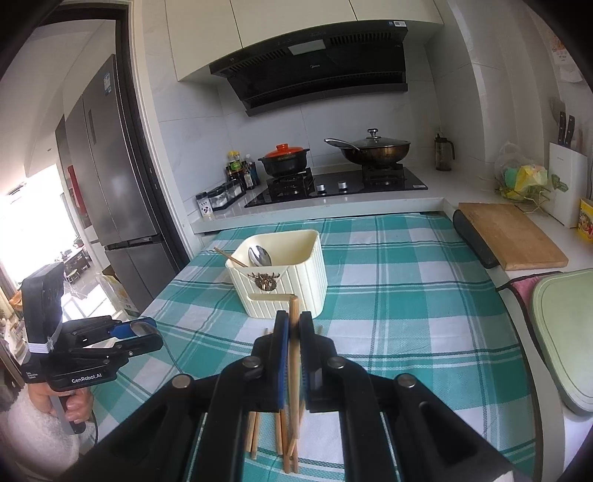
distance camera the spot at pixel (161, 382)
32.4 centimeters, roughly.

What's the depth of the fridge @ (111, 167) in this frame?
Around 83.2 centimeters.

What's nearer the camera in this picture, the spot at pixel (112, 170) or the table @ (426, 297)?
The table @ (426, 297) is nearer.

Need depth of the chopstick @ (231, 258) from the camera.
The depth is 41.5 centimeters.

